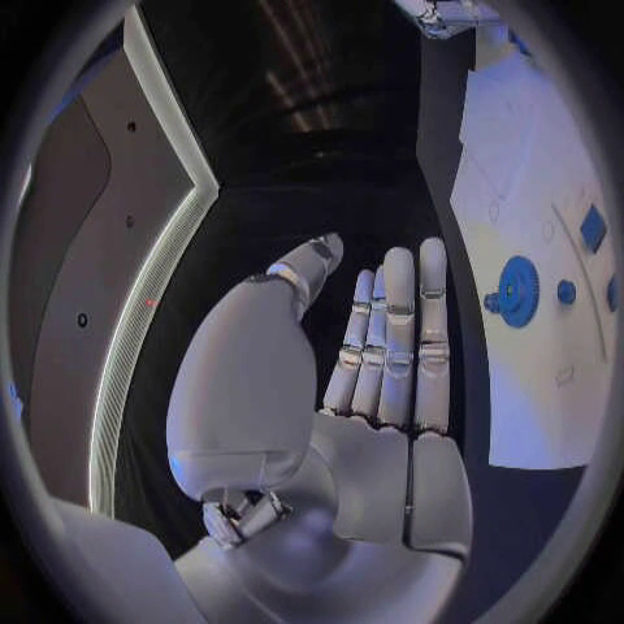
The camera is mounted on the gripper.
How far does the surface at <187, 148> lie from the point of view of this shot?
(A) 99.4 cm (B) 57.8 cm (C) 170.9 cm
A
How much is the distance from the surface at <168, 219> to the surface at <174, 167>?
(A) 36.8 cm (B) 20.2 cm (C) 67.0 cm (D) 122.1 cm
A
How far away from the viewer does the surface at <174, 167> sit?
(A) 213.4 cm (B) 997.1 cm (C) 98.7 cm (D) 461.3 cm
C
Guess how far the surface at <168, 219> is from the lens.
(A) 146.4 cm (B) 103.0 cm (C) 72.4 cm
B
